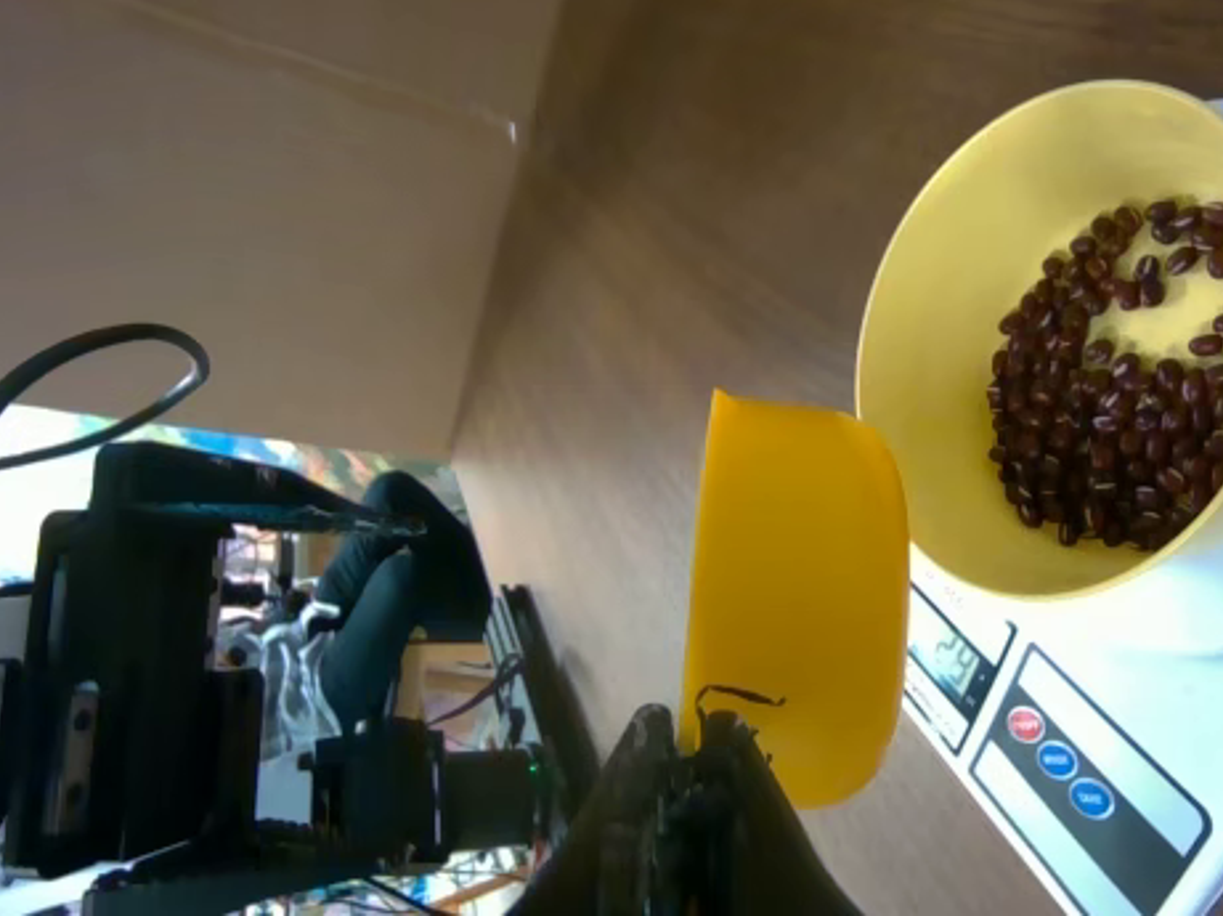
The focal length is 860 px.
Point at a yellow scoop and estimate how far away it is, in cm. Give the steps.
Pixel: (797, 611)
Endpoints: (693, 593), (904, 612)
Apparent size = sqrt((904 - 693)^2 + (612 - 593)^2) = 212 px
True size: about 2.9 cm
Distance from the camera = focal length * true size / apparent size = 860 * 2.9 / 212 = 11.8 cm
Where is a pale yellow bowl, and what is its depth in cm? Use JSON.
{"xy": [1115, 142], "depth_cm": 20.6}
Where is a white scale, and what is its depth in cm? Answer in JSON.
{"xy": [1134, 726], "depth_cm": 23.1}
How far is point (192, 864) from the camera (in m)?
0.25
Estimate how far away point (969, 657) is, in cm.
28.8
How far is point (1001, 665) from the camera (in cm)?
27.5
